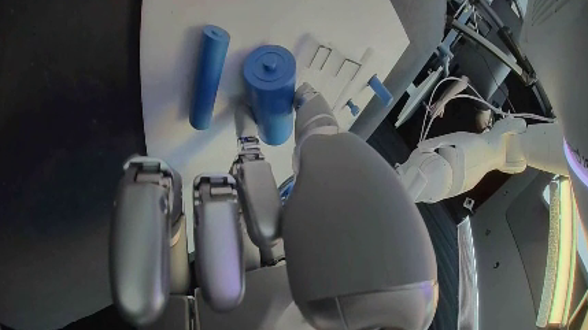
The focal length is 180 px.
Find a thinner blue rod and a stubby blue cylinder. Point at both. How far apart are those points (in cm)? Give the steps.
Thinner blue rod: at (207, 74), depth ≈ 8.2 cm
Stubby blue cylinder: at (270, 88), depth ≈ 10.3 cm
Offset in the image plane ≈ 3.0 cm
Depth offset = 10.3 - 8.2 = 2.1 cm
Straight-line distance = √(offset in the image plane² + depth offset²) = √(3.0² + 2.1²) = 3.7 cm
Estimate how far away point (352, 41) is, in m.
0.172
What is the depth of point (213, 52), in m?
0.076
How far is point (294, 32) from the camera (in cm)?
12.0
